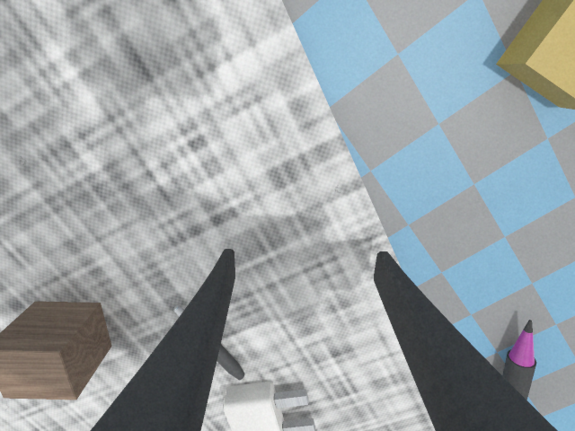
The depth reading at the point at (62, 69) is 117 mm.
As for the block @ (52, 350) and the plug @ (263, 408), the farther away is the plug.
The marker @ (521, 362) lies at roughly 155 mm from the camera.
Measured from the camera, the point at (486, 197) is 135 mm away.
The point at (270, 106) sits 121 mm from the camera.
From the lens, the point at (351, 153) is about 129 mm away.
